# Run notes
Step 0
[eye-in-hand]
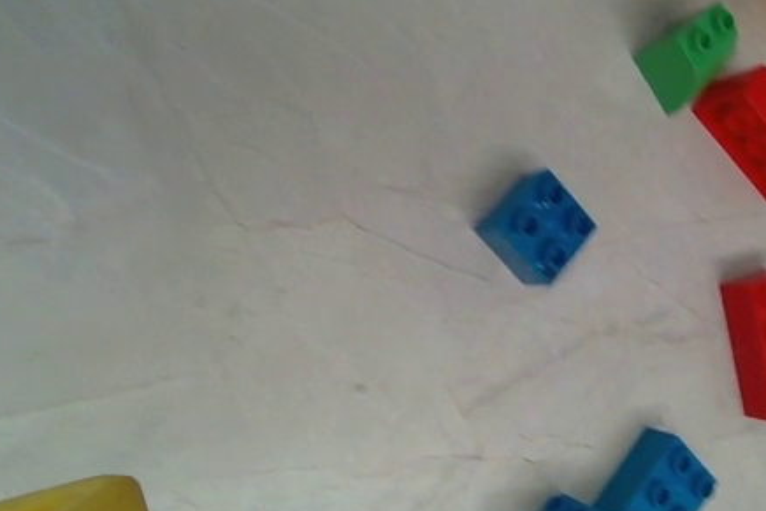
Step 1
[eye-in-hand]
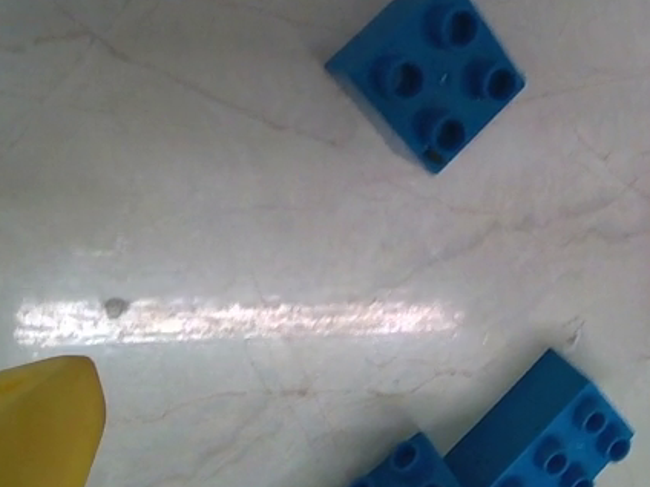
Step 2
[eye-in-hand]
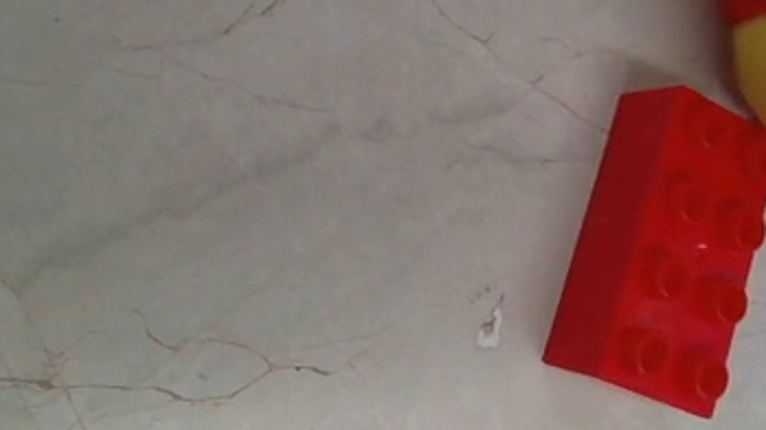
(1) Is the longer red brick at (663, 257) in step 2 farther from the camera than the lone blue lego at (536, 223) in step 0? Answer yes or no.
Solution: No.
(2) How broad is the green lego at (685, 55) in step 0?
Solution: 0.027 m.
